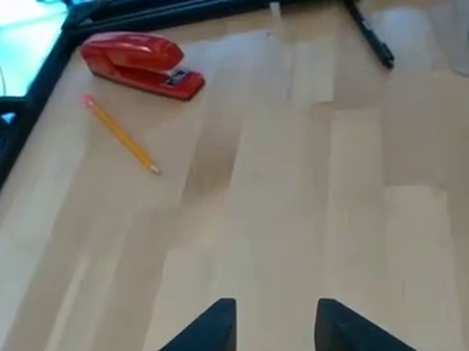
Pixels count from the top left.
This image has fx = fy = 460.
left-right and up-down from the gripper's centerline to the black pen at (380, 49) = right by 136 mm, up by 86 mm
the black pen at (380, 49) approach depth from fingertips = 408 mm
